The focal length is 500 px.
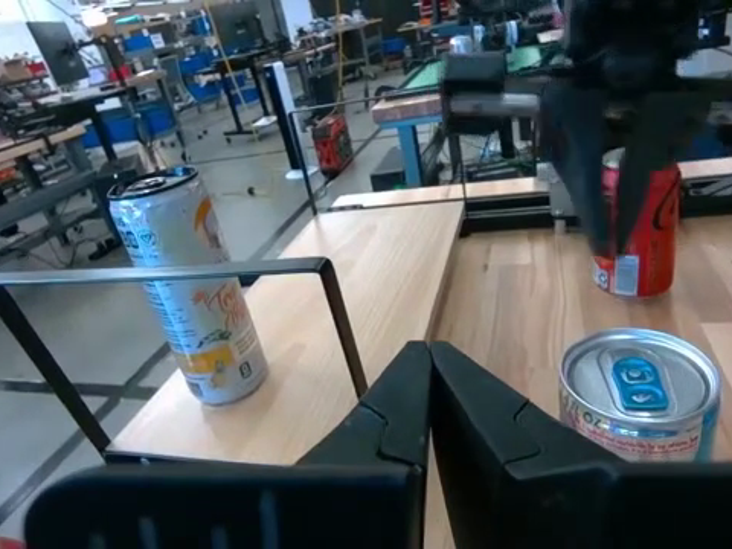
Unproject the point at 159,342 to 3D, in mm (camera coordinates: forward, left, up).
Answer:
(2279, 940, -310)

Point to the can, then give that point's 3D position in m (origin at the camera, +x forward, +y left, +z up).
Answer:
(641, 395), at (0.162, -0.093, -0.041)

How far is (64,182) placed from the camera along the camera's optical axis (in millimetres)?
3297

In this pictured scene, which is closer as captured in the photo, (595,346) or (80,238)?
(595,346)

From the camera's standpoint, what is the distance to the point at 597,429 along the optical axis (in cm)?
16.1

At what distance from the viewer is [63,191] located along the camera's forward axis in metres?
3.26

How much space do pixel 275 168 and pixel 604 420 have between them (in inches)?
179.46

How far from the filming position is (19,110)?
3.25 meters

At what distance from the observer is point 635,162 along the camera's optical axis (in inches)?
9.19

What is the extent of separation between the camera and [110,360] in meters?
2.22

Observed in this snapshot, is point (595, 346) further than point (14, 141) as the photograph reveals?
No

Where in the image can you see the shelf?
(351,288)

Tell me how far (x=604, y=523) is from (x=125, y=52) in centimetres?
490.5

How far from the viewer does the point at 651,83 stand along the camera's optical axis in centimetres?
23.3

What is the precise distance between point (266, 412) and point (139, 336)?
227.3 cm

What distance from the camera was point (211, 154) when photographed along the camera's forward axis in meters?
4.95

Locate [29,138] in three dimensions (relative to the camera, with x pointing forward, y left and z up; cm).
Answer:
(308.8, 205.9, 83.6)

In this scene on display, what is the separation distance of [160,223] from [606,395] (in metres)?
0.25

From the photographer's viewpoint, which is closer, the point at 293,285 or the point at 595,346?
the point at 595,346
